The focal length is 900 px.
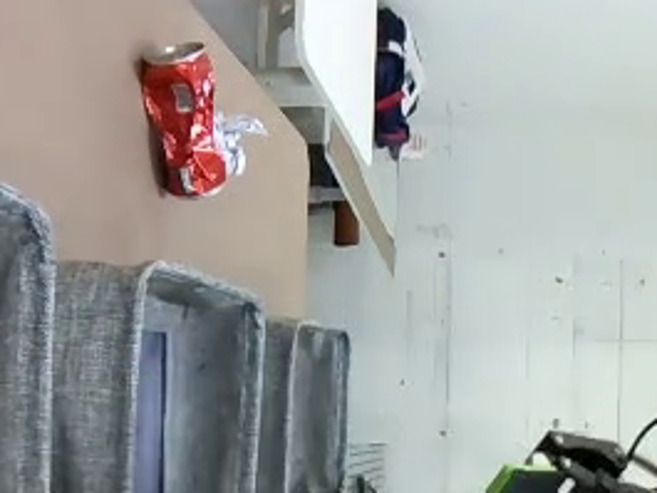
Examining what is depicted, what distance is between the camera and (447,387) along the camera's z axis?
3.414 meters

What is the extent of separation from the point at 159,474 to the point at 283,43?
764 millimetres

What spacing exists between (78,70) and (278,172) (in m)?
0.530

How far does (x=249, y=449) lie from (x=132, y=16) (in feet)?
1.225

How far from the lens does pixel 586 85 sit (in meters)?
3.268

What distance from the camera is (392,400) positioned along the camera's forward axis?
3.440m

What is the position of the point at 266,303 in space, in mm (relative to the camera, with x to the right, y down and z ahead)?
(-73, 66, 1061)

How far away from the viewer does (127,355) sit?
48.1 centimetres

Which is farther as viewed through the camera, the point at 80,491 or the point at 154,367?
the point at 154,367

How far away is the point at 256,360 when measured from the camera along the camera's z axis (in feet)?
2.475

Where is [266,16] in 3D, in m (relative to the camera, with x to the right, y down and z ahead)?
(-0.092, -0.345, 1.310)

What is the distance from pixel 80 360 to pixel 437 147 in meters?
3.230

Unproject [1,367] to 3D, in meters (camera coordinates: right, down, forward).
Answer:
(-0.160, 0.055, 0.418)

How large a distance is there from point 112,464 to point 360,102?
1326mm

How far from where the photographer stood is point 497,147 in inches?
140.55

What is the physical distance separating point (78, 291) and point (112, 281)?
0.022 meters

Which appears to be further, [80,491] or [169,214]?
[169,214]

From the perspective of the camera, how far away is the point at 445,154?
361.5cm

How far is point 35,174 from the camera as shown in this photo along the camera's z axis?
55.7 centimetres

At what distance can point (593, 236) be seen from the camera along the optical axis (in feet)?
11.223

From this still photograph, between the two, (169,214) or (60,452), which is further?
(169,214)
